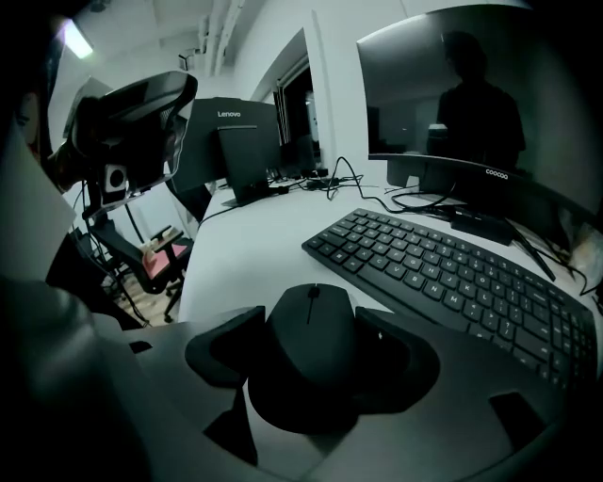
<question>Report the depth value at the spot at pixel (199, 267). I need it in cm.</question>
<answer>19.2 centimetres</answer>
<question>I want to know how far the spot at pixel (199, 267) is from the spot at pixel (401, 313). I need it in cm.</question>
<answer>26.4 centimetres</answer>
<question>distance camera the spot at pixel (346, 194)
I need it in cm.</question>
<answer>42.9 centimetres</answer>
<question>The spot at pixel (326, 144) — depth? I need it in cm.</question>
<answer>69.0 centimetres</answer>
<question>What's the range from the camera to the spot at pixel (399, 187)? I need it in cm.</question>
<answer>40.6 centimetres</answer>
